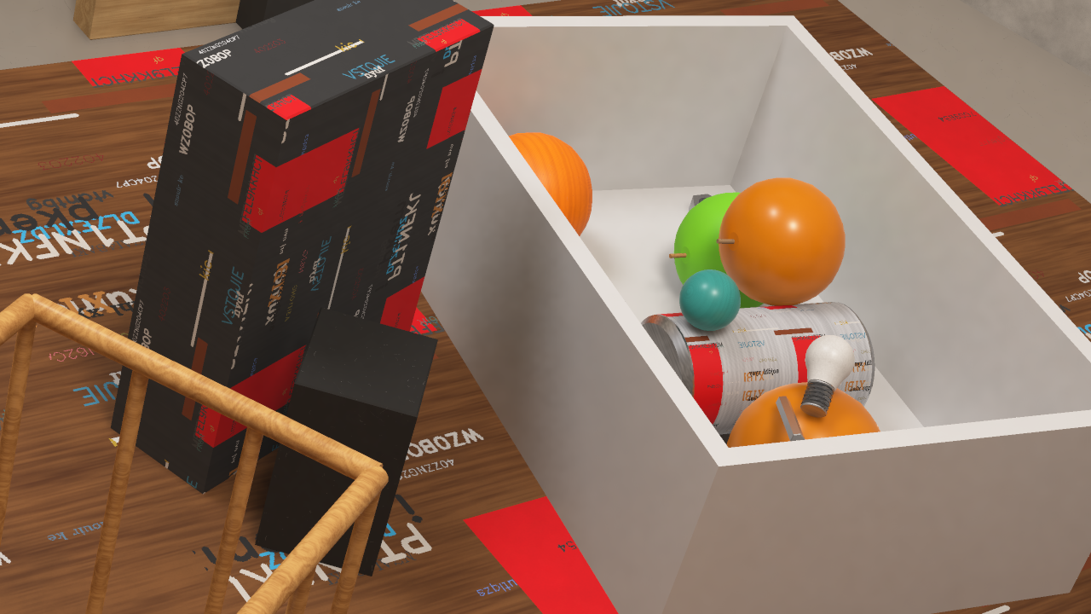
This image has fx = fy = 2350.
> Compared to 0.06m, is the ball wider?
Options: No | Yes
No
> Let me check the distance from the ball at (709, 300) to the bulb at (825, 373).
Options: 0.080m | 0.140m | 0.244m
0.080m
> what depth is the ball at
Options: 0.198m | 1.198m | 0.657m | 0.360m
1.198m
